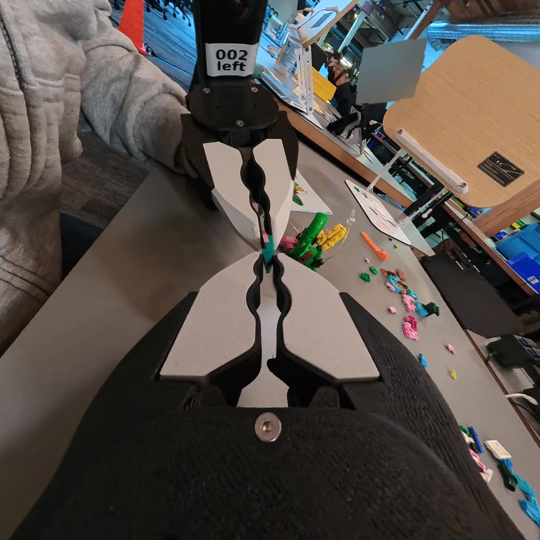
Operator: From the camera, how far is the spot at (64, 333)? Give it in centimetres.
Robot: ~12.1 centimetres.
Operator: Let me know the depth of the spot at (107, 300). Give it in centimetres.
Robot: ~14.1 centimetres.
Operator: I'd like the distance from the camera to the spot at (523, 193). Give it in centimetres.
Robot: ~212.8 centimetres.
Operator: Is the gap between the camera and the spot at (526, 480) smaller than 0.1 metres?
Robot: Nope.
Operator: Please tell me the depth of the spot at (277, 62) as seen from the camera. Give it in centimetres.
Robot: ~109.0 centimetres.
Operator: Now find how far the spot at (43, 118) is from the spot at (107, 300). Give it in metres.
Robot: ~0.129 metres.
